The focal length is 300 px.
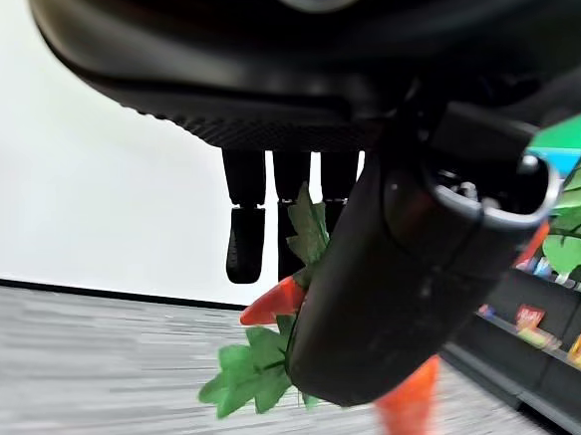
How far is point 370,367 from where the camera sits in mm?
71

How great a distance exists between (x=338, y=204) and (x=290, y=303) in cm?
5.2

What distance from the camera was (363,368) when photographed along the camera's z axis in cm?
7.2

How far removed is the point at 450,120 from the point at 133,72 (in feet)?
0.175

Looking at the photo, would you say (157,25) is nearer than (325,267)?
Yes

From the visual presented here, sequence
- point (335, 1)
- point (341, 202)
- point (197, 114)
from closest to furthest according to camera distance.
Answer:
point (335, 1) < point (197, 114) < point (341, 202)

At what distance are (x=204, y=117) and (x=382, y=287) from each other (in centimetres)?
5.2

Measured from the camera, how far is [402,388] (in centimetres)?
12.6

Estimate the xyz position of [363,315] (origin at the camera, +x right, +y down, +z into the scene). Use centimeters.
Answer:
(1.6, 2.1, 6.4)

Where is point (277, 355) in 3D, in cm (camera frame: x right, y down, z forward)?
(-0.7, 7.7, 16.7)

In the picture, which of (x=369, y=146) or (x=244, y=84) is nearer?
(x=244, y=84)

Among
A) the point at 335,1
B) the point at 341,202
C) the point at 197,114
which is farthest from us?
the point at 341,202

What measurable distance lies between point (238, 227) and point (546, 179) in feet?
0.407

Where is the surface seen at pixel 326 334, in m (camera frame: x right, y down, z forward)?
(0.009, 0.029, 0.073)

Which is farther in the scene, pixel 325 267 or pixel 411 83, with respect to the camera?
pixel 325 267

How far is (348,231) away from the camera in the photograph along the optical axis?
0.063 meters

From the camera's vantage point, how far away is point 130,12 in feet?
0.149

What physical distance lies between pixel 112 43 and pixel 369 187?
4.8 centimetres

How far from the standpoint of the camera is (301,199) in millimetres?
138

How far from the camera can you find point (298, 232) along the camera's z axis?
0.139 meters

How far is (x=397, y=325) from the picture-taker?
0.062m

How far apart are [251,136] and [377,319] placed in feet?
0.190

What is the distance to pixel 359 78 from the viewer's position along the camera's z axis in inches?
1.95
